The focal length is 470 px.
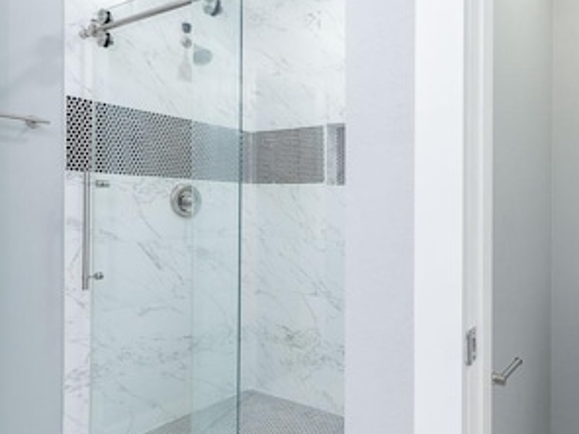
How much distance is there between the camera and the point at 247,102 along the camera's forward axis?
2.38 metres

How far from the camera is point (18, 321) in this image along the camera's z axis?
216cm

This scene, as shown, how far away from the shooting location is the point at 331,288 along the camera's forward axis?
7.58 ft

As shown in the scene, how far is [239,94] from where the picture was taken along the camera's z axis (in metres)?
1.95

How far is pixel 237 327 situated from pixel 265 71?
124 cm

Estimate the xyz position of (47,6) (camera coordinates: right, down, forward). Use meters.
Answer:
(-0.91, -0.84, 2.23)

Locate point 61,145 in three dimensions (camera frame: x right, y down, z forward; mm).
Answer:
(-892, -290, 2273)

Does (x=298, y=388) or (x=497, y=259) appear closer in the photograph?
(x=497, y=259)

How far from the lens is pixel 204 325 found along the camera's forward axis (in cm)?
208

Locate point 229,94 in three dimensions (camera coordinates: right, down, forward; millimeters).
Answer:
(-196, -478, 1990)

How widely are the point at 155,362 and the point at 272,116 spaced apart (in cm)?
128

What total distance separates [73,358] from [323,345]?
1072 millimetres

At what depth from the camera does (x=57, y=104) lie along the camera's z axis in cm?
225

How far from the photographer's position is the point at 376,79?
0.83m

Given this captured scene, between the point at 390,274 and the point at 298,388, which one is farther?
the point at 298,388

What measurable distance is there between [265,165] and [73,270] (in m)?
0.94

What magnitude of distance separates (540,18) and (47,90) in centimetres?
196

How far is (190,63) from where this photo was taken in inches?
87.8

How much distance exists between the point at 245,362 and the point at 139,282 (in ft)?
1.99

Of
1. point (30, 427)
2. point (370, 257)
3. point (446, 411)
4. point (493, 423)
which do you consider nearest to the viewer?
point (446, 411)

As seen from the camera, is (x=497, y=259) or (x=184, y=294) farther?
(x=184, y=294)

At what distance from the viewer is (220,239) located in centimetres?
209

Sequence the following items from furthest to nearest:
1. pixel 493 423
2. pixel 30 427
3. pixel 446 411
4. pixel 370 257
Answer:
pixel 30 427, pixel 493 423, pixel 370 257, pixel 446 411
